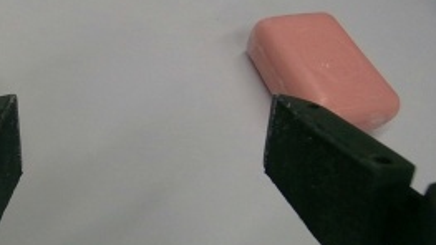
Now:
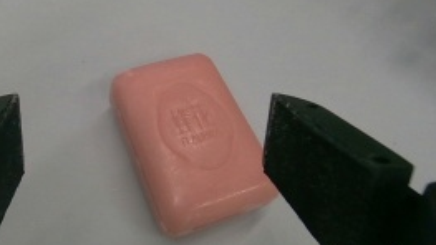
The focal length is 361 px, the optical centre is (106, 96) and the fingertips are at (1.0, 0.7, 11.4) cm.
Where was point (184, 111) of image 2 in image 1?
[318, 47]
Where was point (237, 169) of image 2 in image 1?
[365, 88]
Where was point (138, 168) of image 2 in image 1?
[281, 85]
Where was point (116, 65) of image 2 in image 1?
[254, 16]
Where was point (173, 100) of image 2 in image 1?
[308, 38]
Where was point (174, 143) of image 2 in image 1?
[314, 66]
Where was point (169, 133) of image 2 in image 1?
[309, 59]
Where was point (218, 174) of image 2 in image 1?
[350, 89]
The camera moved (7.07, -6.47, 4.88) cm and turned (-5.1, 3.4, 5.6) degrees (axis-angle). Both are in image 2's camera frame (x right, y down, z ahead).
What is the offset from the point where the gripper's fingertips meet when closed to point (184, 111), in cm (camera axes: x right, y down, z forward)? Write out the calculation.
In image 1: (318, 47)
Lens distortion: small
Without the rotation = (318, 47) rotated by (5.1, -3.4, -5.6) degrees = (287, -3)
Disparity in y = -3 - 111 = -114 px
Pixels from centre = -3 - 96 = -99 px
Depth = (focal length * move down - pixels from centre * move ahead) / disparity = (361 * (-6.47) - (-99) * 4.88) / (-114) = (-2335.67 - (-483.12)) / (-114) = -1852.55 / (-114) = 16.3 cm
Right of the camera = (x - centre x) * depth / focal length = (184 - 106) * 16.3 / 361 = 3.5 cm
Down from the camera = (y - centre y) * depth / focal length = (111 - 96) * 16.3 / 361 = 0.7 cm
From the fingertips = (right, down, depth) - fingertips = (3.5, 0.7, 16.3) - (1.0, 0.7, 11.4) = (2.5, 0.0, 4.9) cm
If I closed now, would that point be between the fingertips? no
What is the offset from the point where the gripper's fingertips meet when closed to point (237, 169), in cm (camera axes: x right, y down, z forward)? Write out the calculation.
In image 1: (365, 88)
Lens distortion: small
Without the rotation = (365, 88) rotated by (5.1, -3.4, -5.6) degrees = (332, 33)
Disparity in y = 33 - 169 = -136 px
Pixels from centre = 33 - 96 = -63 px
Depth = (focal length * move down - pixels from centre * move ahead) / disparity = (361 * (-6.47) - (-63) * 4.88) / (-136) = (-2335.67 - (-307.44)) / (-136) = -2028.23 / (-136) = 14.9 cm
Right of the camera = (x - centre x) * depth / focal length = (237 - 106) * 14.9 / 361 = 5.4 cm
Down from the camera = (y - centre y) * depth / focal length = (169 - 96) * 14.9 / 361 = 3.0 cm
From the fingertips = (right, down, depth) - fingertips = (5.4, 3.0, 14.9) - (1.0, 0.7, 11.4) = (4.4, 2.3, 3.5) cm
If I closed now, would that point be between the fingertips? no
